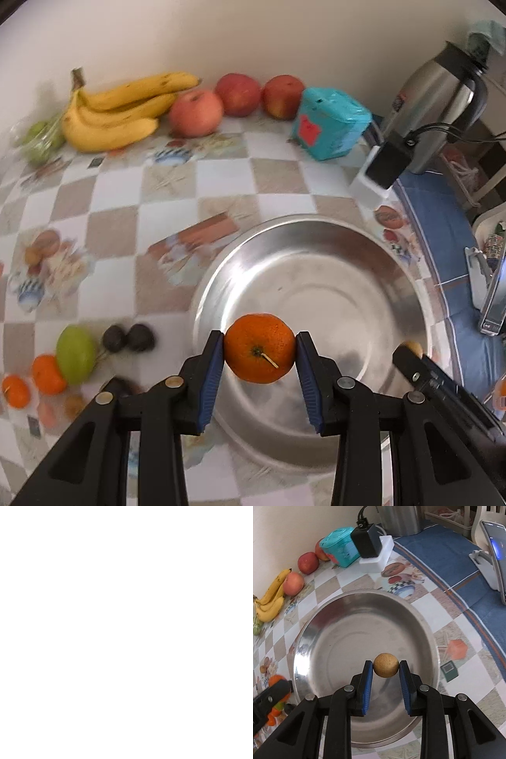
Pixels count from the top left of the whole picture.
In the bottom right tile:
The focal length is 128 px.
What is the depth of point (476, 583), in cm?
18.1
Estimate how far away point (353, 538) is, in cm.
18.0
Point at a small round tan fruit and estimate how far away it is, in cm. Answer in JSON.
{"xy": [386, 665], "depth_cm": 11.5}
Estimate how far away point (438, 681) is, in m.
0.122
